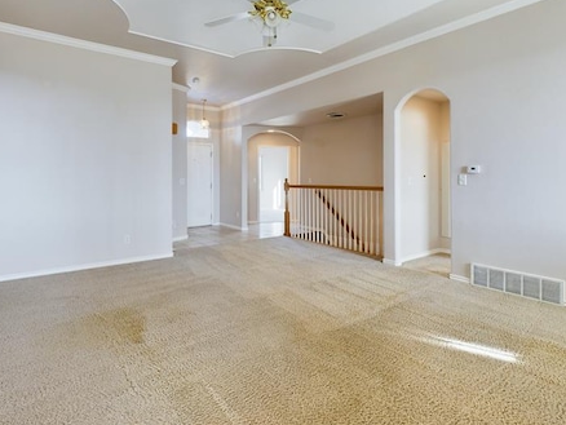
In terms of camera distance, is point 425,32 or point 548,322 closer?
point 548,322

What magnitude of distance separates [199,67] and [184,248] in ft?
9.77

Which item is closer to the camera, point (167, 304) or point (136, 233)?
point (167, 304)

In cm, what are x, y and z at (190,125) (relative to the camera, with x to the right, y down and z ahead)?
(-212, -199, 733)

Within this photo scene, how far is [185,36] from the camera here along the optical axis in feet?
12.6

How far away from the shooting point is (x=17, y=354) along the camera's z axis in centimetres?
232

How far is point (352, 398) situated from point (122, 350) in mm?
1573

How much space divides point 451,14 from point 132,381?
4.32 meters

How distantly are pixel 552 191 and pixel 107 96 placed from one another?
5.17m

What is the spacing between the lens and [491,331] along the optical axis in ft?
9.07

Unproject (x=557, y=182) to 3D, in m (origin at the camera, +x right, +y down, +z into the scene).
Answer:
(2.52, -0.30, 3.17)

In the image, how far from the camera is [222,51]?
14.3 feet

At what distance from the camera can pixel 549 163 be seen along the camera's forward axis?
318 centimetres

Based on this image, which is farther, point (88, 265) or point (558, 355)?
point (88, 265)

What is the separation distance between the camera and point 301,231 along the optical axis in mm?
7040

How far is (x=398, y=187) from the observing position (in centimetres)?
455

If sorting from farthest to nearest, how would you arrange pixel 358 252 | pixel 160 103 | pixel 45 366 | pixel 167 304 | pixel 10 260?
pixel 358 252 → pixel 160 103 → pixel 10 260 → pixel 167 304 → pixel 45 366

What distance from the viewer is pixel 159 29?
3.62 meters

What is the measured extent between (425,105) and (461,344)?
12.5 feet

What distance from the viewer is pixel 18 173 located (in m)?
3.76

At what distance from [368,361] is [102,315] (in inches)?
88.1

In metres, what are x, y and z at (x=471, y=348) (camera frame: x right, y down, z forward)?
(1.31, 0.93, 2.51)

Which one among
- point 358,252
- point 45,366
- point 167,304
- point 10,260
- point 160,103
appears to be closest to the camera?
point 45,366
